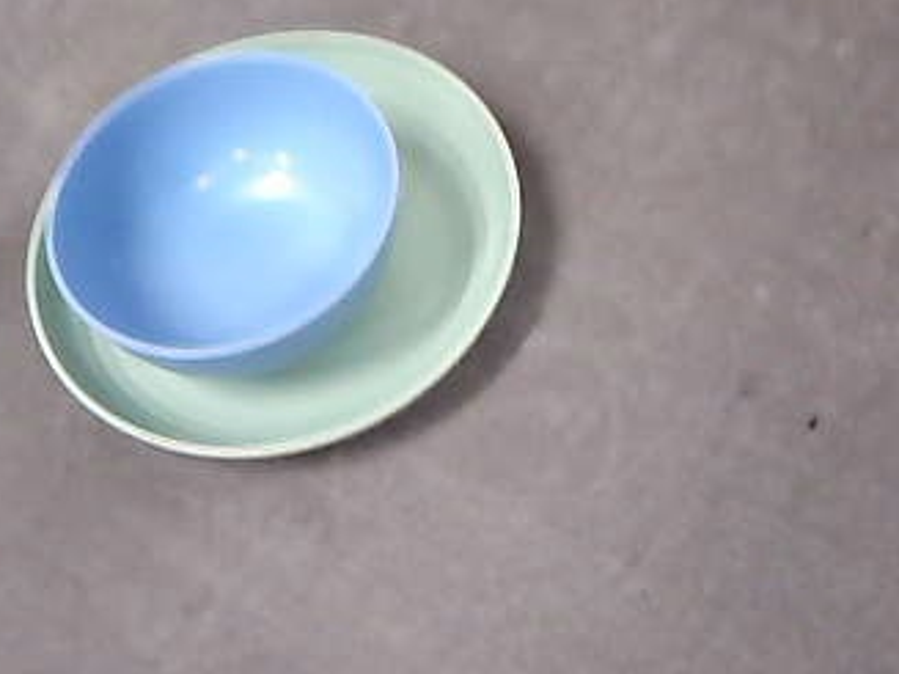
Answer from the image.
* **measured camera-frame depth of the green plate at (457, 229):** 19.2 inches
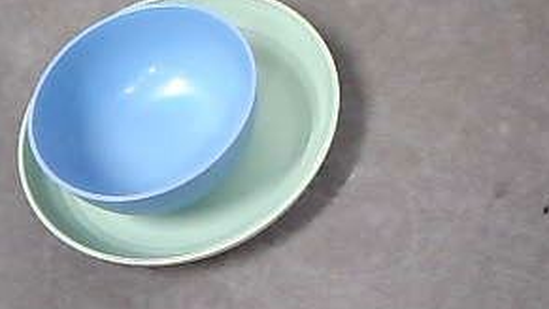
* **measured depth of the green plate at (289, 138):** 19.4 inches
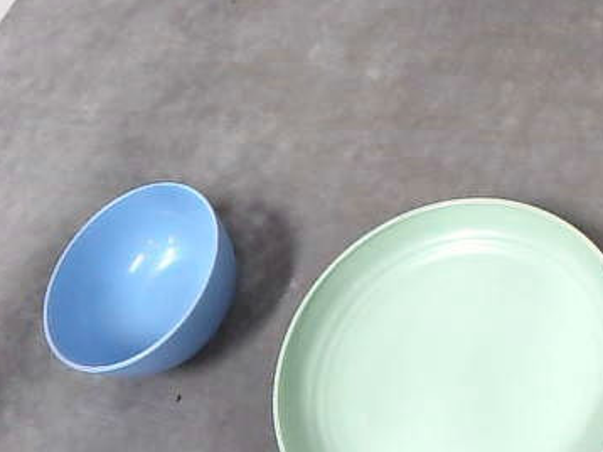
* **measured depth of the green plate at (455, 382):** 16.0 inches
